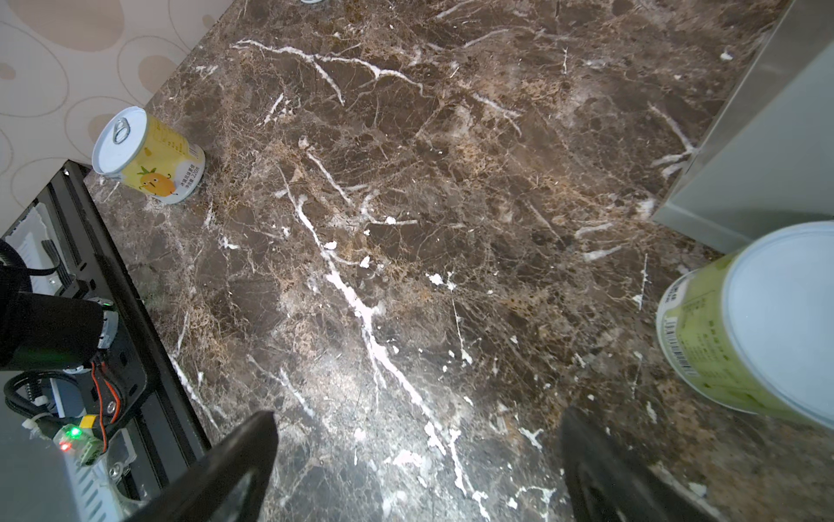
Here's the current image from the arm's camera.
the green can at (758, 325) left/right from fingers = Right 13.8 centimeters.
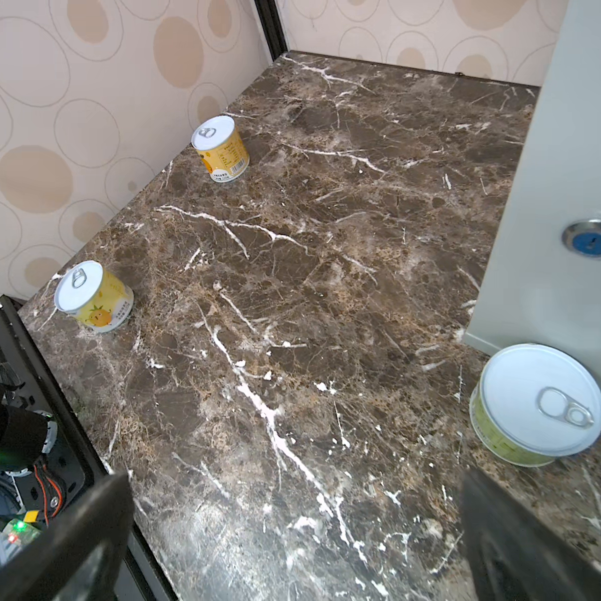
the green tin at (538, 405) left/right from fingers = Right 17.7 centimeters.
